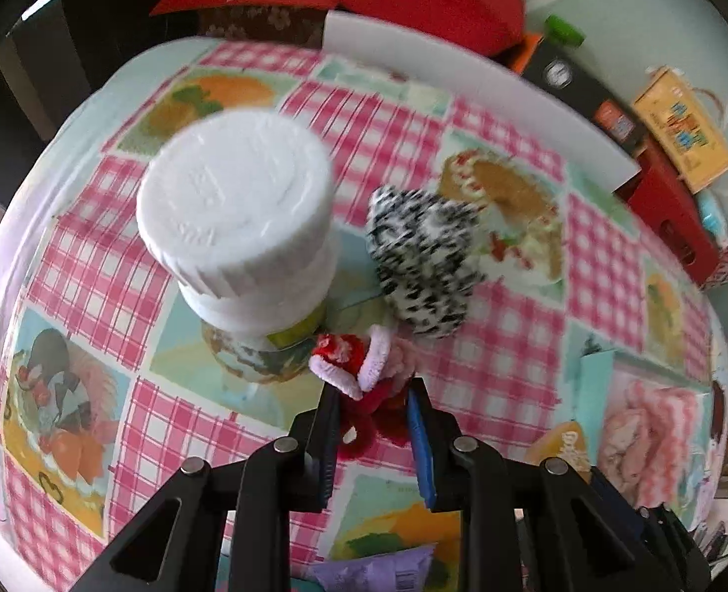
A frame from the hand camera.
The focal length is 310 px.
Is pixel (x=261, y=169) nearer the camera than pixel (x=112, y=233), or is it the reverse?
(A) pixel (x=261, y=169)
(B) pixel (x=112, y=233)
(A)
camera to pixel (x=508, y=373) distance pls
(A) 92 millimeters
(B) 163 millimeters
(B)
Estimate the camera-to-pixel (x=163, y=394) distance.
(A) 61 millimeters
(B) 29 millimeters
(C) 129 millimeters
(C)
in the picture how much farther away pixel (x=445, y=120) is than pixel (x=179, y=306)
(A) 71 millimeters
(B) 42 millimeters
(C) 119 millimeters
(A)
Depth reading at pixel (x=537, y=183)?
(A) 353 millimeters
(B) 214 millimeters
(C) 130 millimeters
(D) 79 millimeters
(B)
